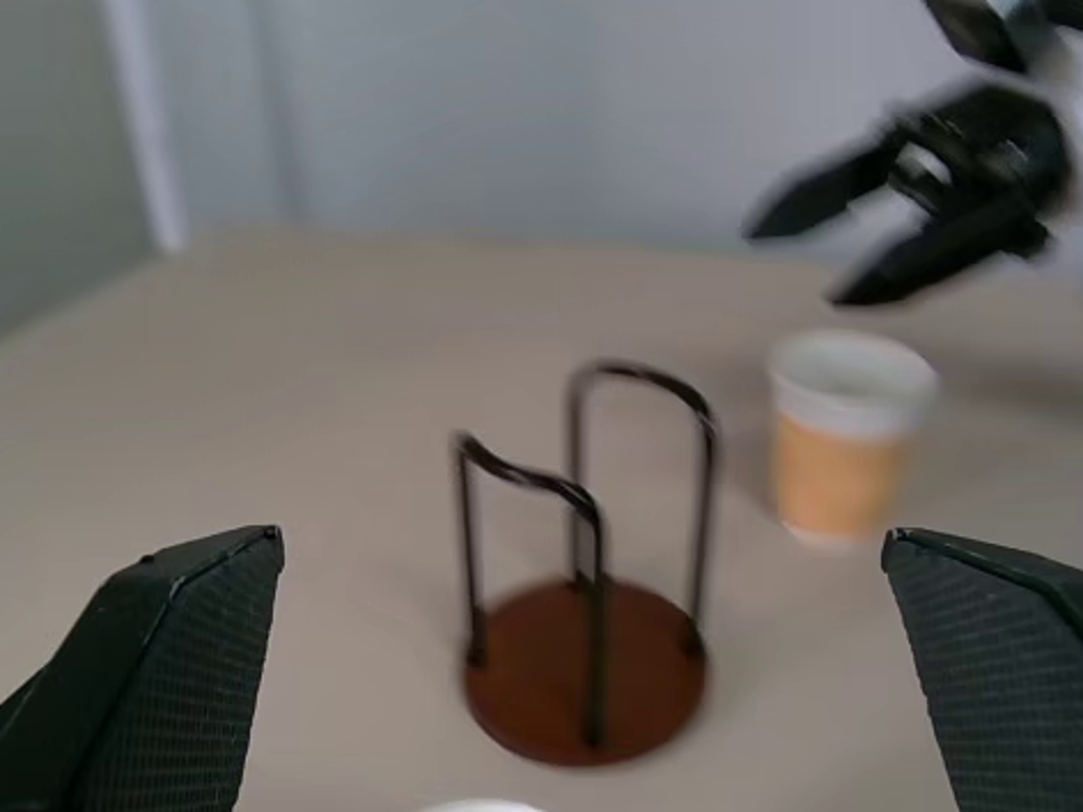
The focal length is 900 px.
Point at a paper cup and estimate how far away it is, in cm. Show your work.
Position in the image: (822, 459)
Edges: (776, 439), (912, 439)
Apparent size = 912 - 776 = 136 px
True size ~ 5.8 cm
Distance from the camera = focal length * true size / apparent size = 900 * 5.8 / 136 = 38.4 cm
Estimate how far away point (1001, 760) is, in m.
0.081
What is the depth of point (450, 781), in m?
0.340
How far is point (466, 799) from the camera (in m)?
0.333
